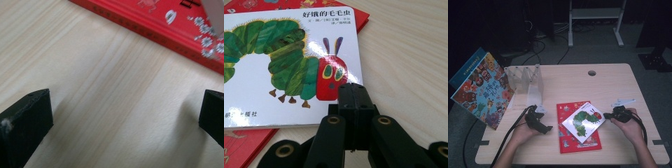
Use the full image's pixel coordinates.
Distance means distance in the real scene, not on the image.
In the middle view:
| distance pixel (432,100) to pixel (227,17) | 0.24m |
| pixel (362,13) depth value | 0.18m |
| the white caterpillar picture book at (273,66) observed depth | 0.14m |
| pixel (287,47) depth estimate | 0.15m |
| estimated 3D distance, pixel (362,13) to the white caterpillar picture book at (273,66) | 0.11m |
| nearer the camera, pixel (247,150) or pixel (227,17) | Pixel (247,150) |
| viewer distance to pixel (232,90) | 0.13m |
